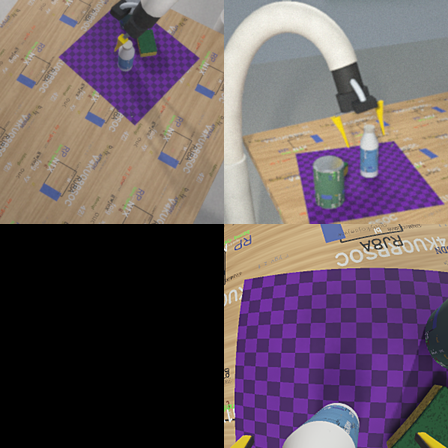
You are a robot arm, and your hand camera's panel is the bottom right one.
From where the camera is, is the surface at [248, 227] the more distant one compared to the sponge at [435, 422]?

yes

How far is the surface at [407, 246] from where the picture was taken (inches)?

9.2 in

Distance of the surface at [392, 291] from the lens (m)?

0.225 m

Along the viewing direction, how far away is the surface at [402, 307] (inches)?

8.7 in

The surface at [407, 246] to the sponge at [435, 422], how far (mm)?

209 mm

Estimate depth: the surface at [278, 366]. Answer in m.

0.228 m

